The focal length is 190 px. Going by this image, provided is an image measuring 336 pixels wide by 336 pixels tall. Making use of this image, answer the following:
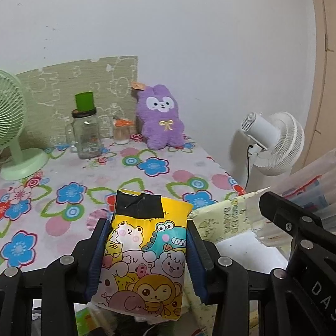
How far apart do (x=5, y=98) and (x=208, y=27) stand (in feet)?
2.294

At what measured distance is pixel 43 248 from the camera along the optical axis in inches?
10.55

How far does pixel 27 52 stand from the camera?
0.409 meters

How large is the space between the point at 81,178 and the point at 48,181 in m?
0.093

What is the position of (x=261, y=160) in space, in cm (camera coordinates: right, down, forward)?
(40.0, -3.3, 75.7)

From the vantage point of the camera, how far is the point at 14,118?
1.118 ft

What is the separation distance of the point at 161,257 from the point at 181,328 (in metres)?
0.184

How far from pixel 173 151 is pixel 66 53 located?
18.47 inches

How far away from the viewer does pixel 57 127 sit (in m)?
0.580

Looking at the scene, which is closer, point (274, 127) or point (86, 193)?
point (86, 193)

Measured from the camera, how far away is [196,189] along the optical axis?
0.435 meters

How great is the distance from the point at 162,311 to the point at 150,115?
1.816 ft

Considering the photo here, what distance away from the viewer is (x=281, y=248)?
0.274 meters

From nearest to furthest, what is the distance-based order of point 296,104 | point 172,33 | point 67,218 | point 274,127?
point 67,218, point 172,33, point 274,127, point 296,104

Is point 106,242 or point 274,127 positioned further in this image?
point 274,127

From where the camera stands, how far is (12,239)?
26.6 cm

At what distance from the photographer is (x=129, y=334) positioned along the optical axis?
0.512ft

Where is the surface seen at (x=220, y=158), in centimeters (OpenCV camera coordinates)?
(25.6, -4.6, 92.5)

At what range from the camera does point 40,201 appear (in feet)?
1.200

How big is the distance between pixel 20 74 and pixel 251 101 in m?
0.945

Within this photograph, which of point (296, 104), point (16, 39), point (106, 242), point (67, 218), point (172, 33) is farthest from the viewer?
point (296, 104)

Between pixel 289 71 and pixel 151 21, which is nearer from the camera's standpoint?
pixel 151 21

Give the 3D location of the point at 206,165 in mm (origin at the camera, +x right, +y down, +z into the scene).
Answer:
(107, -7, 528)
